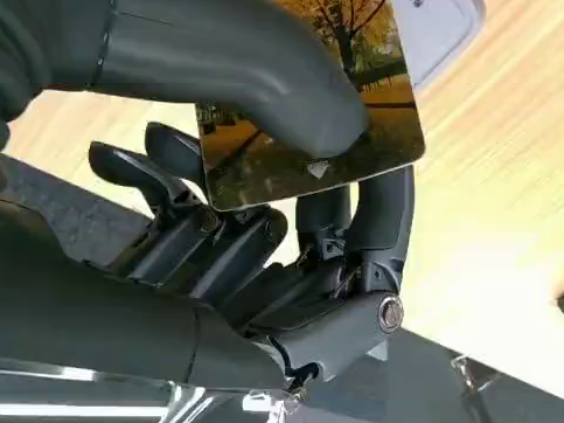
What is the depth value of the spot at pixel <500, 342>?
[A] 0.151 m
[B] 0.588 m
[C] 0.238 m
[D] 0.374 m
[D]
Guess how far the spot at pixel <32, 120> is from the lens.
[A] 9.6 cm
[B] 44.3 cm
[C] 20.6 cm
[C]
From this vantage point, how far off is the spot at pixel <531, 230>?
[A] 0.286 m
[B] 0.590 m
[A]
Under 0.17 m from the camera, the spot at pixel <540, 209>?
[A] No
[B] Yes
[A]
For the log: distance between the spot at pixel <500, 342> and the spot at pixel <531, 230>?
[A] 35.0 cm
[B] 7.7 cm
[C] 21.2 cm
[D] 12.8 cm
[D]
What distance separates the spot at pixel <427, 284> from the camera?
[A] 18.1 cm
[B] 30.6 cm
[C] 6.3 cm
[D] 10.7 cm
[B]
